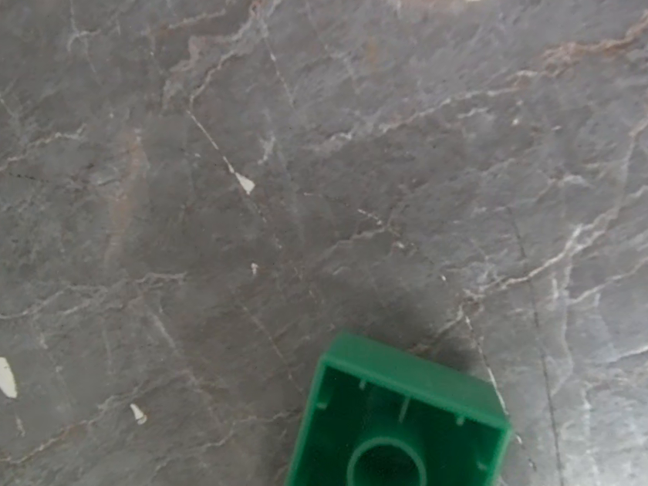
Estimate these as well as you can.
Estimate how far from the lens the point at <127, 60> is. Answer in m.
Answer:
0.112 m
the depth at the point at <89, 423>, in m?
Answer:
0.118 m
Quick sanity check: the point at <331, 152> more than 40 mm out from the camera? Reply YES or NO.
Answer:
YES
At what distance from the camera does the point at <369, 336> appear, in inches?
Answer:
4.1 in
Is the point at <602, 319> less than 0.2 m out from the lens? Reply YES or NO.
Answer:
YES
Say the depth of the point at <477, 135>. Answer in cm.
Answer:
10.0 cm
